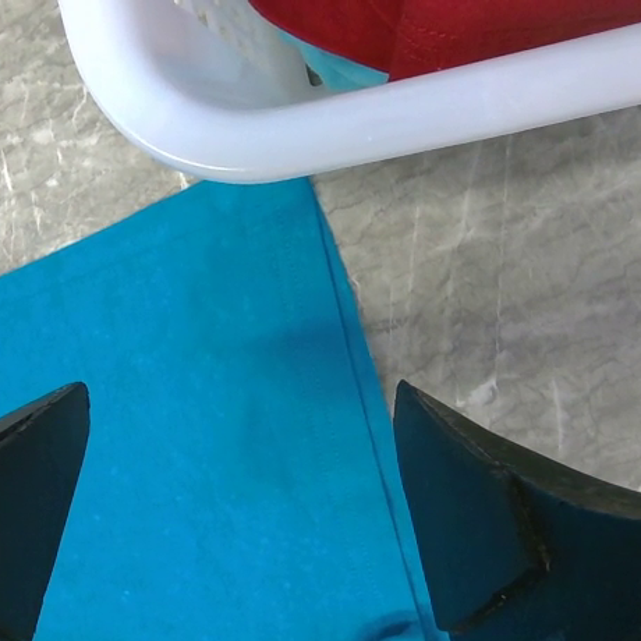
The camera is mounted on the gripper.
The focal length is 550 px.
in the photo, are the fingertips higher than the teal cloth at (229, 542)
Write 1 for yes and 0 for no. 1.
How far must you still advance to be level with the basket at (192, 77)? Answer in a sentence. The remaining forward travel before the fingers are even with the basket at (192, 77) is 0.032 meters.
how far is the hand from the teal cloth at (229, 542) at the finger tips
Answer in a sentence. The teal cloth at (229, 542) sits 0.102 meters from the gripper's fingertips.
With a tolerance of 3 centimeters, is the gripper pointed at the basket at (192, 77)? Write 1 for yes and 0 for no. 0
